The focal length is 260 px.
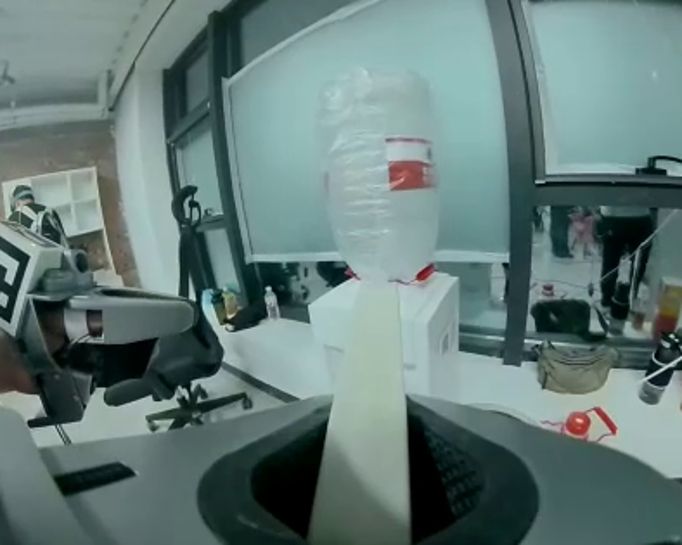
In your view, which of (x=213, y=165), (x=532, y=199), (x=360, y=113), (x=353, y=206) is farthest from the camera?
(x=213, y=165)

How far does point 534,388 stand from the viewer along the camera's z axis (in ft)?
2.432

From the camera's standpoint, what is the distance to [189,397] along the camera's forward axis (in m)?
1.191

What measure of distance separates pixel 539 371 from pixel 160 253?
9.017ft

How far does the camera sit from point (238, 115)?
4.984 ft

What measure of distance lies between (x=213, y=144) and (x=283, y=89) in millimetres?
634

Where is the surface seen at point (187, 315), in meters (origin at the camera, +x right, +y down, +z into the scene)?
(-0.135, 0.038, 0.216)

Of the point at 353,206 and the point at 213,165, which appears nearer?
the point at 353,206

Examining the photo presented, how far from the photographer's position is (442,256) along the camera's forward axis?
103.1 centimetres

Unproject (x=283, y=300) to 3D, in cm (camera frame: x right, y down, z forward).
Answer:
(-40.0, 19.1, 179.1)

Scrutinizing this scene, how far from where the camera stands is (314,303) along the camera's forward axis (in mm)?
631

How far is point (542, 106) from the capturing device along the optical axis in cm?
62.0

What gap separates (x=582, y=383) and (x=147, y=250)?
122.85 inches

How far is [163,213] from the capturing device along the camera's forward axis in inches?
83.48

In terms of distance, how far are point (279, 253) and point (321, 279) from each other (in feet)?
1.085

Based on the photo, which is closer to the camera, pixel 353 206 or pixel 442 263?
pixel 353 206

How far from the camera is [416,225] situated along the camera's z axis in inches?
19.93

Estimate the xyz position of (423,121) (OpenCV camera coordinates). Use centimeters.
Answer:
(15.6, -29.8, 45.2)

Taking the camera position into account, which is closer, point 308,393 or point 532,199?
point 532,199

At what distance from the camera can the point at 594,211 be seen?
27.76 inches

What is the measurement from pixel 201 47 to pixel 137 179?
1.247 meters

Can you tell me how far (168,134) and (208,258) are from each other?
118.8cm

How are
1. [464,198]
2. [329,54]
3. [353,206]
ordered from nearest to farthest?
[353,206] < [464,198] < [329,54]
